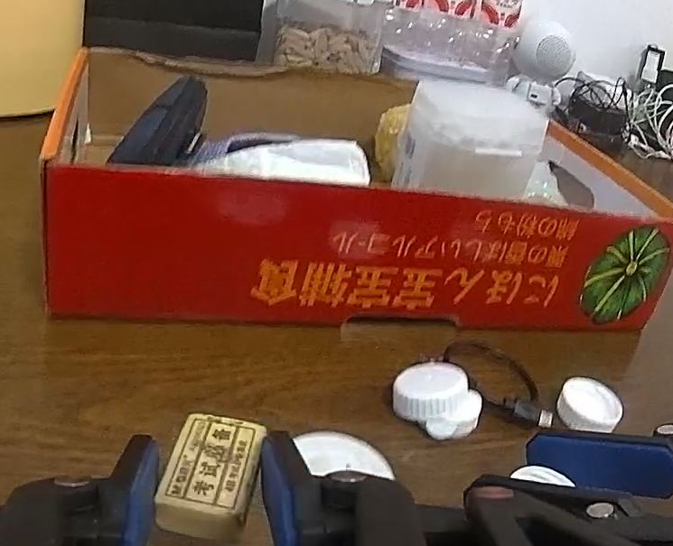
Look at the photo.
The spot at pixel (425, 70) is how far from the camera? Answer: 666 mm
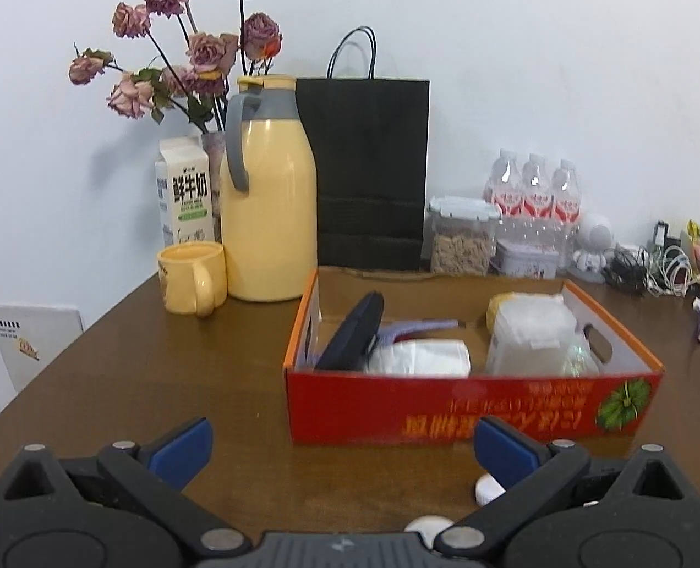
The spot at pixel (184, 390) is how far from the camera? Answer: 365 mm
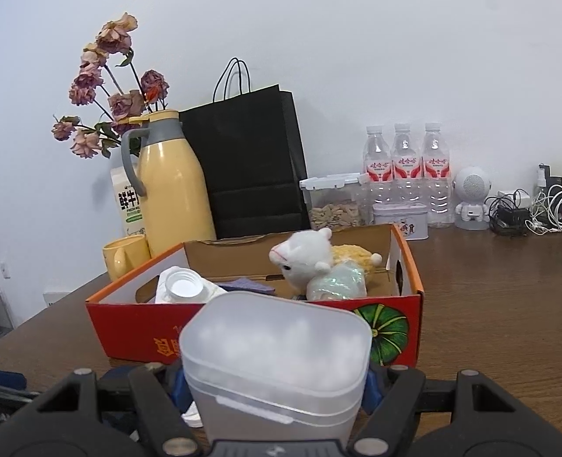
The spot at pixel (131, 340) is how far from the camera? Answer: 289 mm
